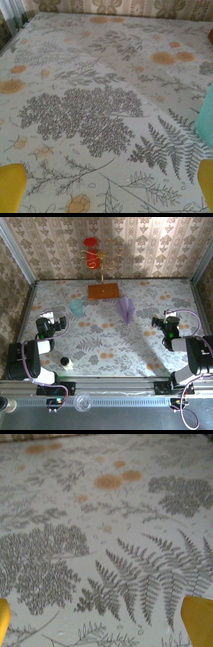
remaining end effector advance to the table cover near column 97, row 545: 11 centimetres
